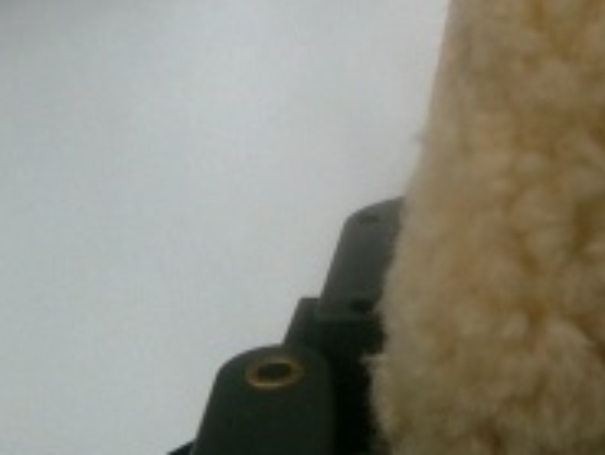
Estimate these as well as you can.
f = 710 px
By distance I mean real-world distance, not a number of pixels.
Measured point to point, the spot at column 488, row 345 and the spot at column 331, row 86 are 15.2cm apart.
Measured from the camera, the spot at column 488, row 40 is 6.0cm away.
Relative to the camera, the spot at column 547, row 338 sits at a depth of 5.8cm.
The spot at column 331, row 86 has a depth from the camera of 20.4cm.
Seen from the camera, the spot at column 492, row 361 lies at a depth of 6.1cm.
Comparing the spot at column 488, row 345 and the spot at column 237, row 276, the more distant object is the spot at column 237, row 276.
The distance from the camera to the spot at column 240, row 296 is 17.9cm.
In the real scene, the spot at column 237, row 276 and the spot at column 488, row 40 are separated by 12.9cm, point to point.
